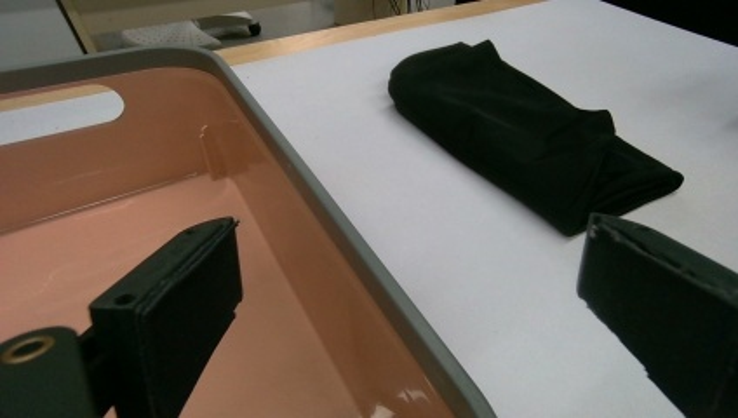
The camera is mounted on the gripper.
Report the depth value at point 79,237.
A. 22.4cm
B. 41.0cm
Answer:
A. 22.4cm
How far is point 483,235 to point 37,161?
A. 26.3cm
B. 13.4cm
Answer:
A. 26.3cm
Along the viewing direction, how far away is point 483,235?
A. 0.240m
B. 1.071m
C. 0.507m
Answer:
A. 0.240m
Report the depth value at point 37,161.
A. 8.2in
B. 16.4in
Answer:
A. 8.2in
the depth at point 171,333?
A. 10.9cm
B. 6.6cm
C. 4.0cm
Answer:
B. 6.6cm
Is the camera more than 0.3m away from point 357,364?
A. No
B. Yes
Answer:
A. No
